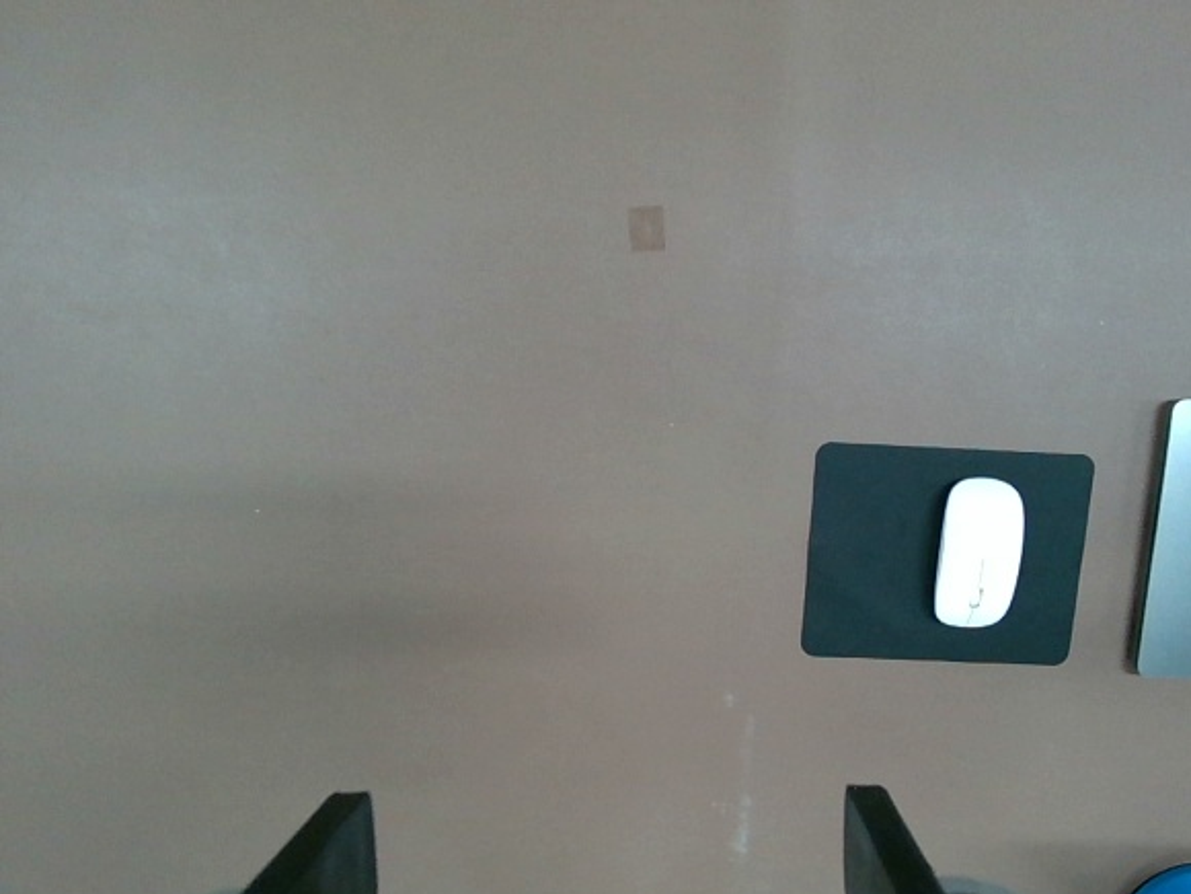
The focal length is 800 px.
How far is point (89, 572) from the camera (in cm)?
58.3
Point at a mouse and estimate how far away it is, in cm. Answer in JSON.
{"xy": [978, 564], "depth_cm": 57.3}
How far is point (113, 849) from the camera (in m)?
0.619
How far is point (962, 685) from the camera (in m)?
0.606
